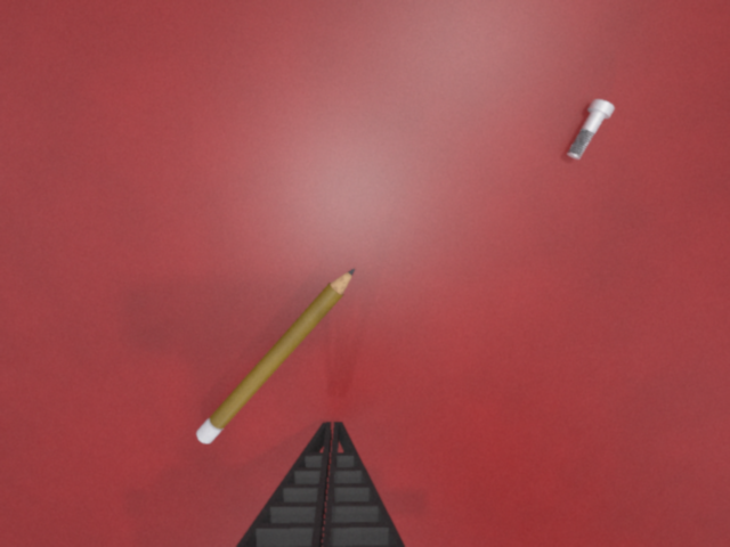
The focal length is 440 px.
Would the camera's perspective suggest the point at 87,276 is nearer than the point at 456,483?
Yes

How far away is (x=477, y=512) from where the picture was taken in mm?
201

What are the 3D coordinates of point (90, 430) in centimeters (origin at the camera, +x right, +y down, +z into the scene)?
(-11.9, 6.8, 19.0)

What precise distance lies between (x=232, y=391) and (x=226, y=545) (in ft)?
0.265

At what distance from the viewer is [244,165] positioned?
162 mm

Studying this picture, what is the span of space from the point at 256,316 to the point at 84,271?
0.069 metres

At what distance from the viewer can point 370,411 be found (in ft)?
0.616

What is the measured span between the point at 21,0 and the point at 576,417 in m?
0.263

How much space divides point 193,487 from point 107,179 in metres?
0.137

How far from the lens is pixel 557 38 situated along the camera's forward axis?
0.151 metres

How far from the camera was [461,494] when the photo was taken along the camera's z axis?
198mm

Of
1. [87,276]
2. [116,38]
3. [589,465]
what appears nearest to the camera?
[116,38]

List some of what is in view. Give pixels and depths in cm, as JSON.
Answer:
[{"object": "pen", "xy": [274, 358], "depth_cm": 17.3}, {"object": "bolt", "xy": [590, 127], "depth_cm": 15.3}]

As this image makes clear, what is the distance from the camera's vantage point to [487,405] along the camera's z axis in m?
0.187

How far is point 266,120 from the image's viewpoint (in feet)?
0.519

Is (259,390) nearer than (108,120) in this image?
No

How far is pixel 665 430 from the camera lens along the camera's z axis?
0.190 metres

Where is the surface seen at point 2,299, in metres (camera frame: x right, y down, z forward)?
(-0.145, 0.010, 0.175)
